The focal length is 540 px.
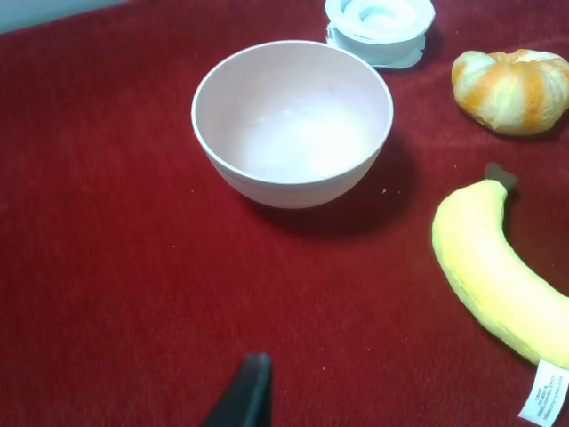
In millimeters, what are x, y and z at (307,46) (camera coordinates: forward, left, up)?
(424, -14, 134)

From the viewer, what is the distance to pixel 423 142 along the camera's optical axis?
18.03 inches

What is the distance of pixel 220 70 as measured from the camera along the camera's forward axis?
406 millimetres

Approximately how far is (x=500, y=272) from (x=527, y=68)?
193mm

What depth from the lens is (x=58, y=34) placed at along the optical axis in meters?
0.529

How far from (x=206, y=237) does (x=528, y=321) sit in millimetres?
224

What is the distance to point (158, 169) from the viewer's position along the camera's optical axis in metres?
0.438

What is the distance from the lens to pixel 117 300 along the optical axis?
373 millimetres

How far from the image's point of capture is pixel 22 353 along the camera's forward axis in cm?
35.2

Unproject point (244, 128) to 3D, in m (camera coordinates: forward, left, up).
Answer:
(0.440, 0.037, 0.073)

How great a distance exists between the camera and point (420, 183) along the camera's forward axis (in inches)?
17.09

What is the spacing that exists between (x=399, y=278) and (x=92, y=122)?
28.9 centimetres

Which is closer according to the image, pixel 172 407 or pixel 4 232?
pixel 172 407

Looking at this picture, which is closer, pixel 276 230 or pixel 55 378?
pixel 55 378

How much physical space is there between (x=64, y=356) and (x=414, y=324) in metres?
0.231

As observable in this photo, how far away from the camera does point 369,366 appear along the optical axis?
35.0 cm

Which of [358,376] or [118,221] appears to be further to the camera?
[118,221]

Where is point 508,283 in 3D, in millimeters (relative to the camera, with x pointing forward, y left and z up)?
(339, -137, -41)

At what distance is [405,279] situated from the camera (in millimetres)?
385

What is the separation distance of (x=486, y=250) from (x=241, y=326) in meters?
0.169

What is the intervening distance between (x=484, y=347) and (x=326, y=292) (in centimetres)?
11.0
